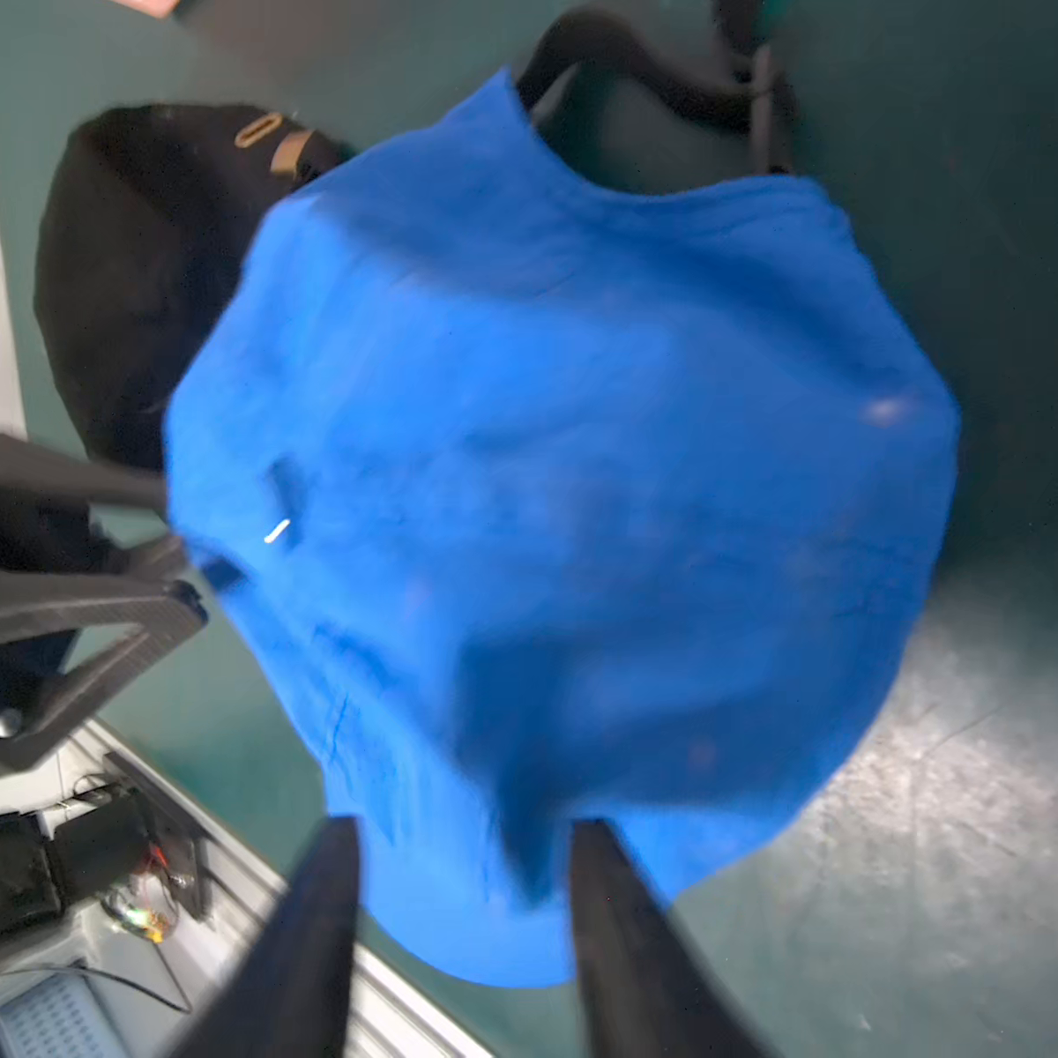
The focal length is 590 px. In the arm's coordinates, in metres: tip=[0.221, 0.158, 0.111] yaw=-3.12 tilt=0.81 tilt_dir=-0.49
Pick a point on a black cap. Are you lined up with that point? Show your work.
Black cap: at (137, 274)
Where the gripper would land, going straight down: (493, 827)
Error right in the image ≈ -0.223 m
Error up in the image ≈ 0.130 m
Image right, in the arm's axes = (cos(yaw), sin(yaw)) = (cos(-3.12), sin(-3.12)) = (-1.000, -0.022)
Image up, in the arm's axes = (-sin(yaw), cos(yaw)) = (0.022, -1.000)
Move = error right × image right + error up × image up = -0.223 × (-1.000, -0.022) + 0.130 × (0.022, -1.000) = (0.226, -0.125) m
New position = tip + move = (0.221, 0.158) + (0.226, -0.125) = (0.447, 0.033) m
Distance to move = √(0.226² + (-0.125)²) = 0.258 m
Lined up (within 0.02 m)? 0.258 ≥ 0.02, so no
